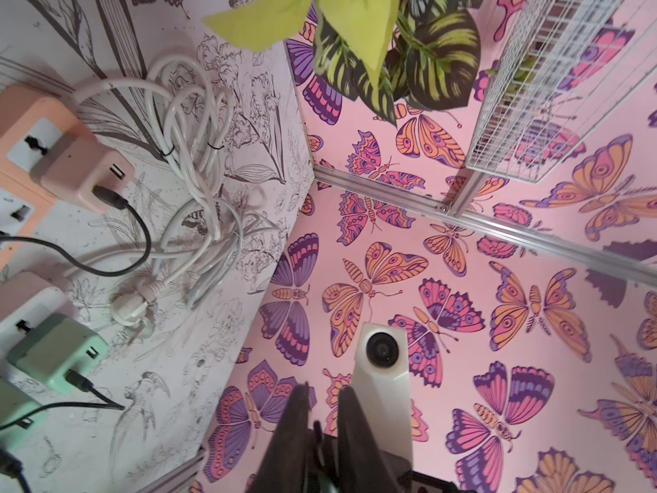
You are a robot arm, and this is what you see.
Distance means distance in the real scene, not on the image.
Question: Compute the norm of the vector from the spot at 12,356 to the spot at 262,94.
Answer: 42.1 centimeters

Question: how far away is the spot at 87,14 from the camera in this shot
Answer: 22.0 centimeters

Question: How far is the pink adapter from me, looking through this camera?
Answer: 18.7 centimeters

